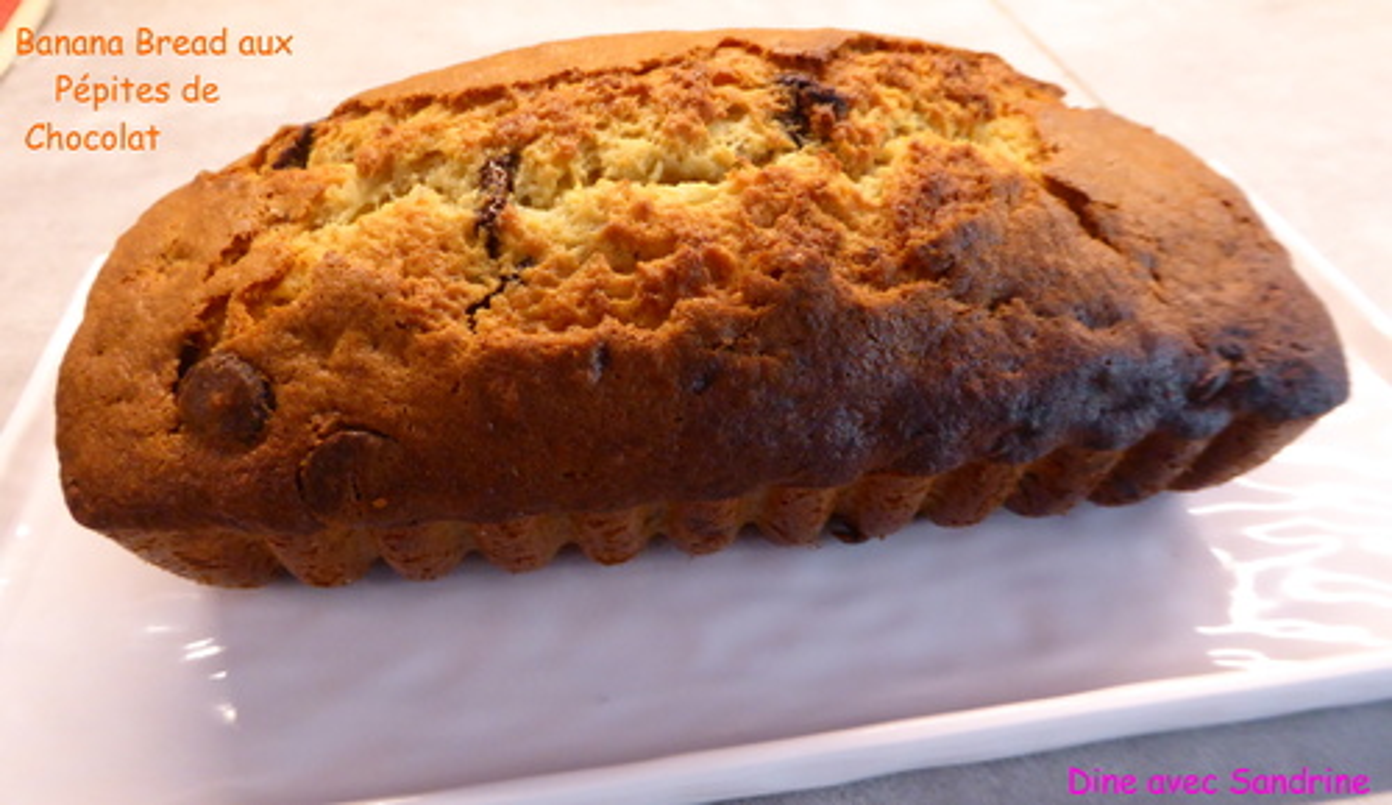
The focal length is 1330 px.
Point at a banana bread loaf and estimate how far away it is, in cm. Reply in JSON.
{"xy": [680, 310], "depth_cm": 23.4}
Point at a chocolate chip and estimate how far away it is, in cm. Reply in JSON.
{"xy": [352, 477], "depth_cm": 22.9}
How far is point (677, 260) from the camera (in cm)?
23.7
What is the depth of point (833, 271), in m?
0.238
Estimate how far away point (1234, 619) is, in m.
0.254
